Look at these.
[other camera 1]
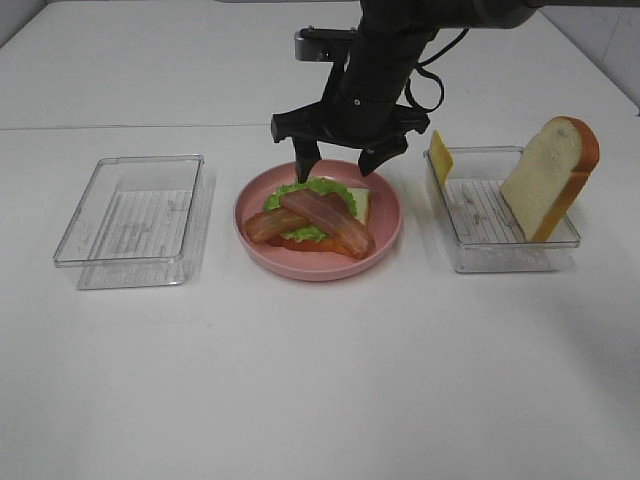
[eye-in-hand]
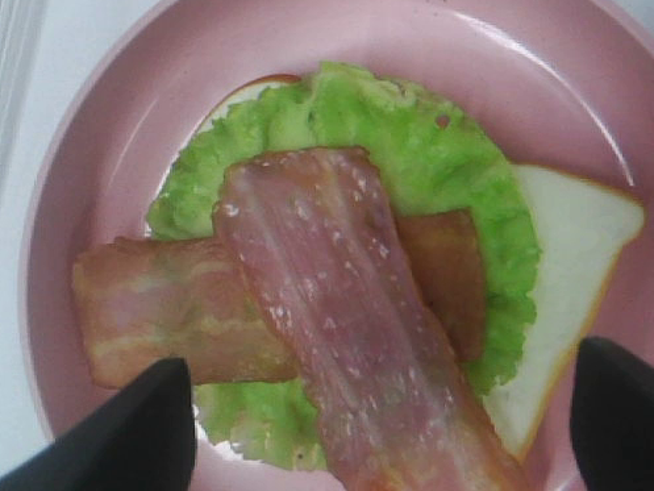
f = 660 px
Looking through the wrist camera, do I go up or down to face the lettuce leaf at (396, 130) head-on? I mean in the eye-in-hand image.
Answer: up
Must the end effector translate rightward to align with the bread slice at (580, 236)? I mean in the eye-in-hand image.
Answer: Yes
